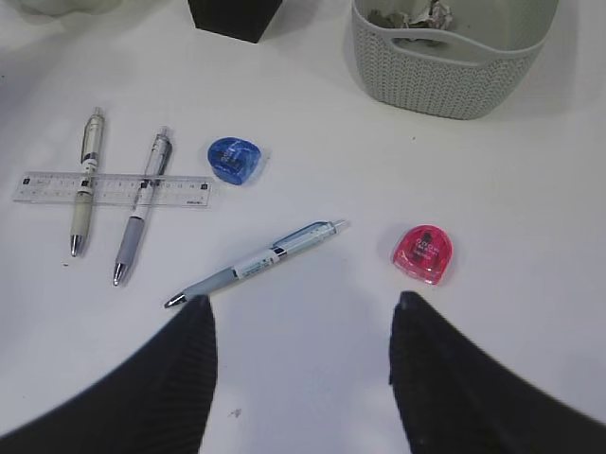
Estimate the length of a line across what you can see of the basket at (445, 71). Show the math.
Real size ≈ 13.9 cm
Opposite edges: (354, 60), (535, 60)
Apparent size = 535 - 354 = 181 px
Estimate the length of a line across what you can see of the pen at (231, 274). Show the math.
Real size ≈ 14.7 cm
Opposite edges: (166, 307), (342, 220)
Apparent size = √((342 - 166)² + (307 - 220)²) = 196 px
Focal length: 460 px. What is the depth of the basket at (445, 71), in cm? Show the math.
Distance from the camera = focal length · real size / apparent size = 460 · 13.9 / 181 = 35.3 cm
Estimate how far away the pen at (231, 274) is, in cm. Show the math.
Distance from the camera = focal length · real size / apparent size = 460 · 14.7 / 196 = 34.5 cm
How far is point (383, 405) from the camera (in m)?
0.305
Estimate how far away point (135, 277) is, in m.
0.357
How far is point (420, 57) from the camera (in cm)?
34.8
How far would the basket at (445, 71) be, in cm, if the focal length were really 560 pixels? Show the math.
Distance from the camera = focal length · real size / apparent size = 560 · 13.9 / 181 = 43.0 cm
